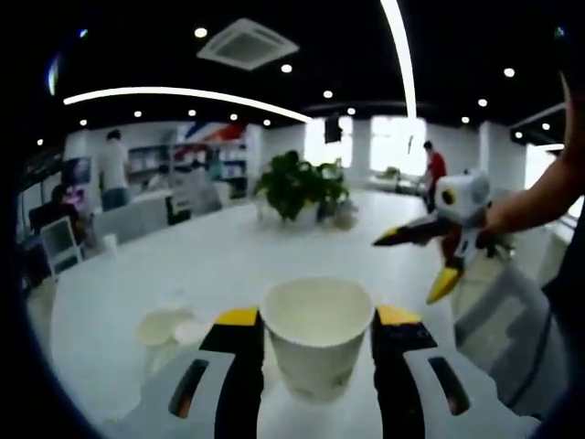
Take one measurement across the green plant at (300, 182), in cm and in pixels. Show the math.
Actual size ≈ 33.0 cm
Edge pixels: (263, 194), (339, 170)
Apparent size = √((339 − 263)² + (194 − 170)²) = 80 px
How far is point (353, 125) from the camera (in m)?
4.852
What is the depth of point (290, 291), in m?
0.116
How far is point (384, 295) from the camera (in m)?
0.395
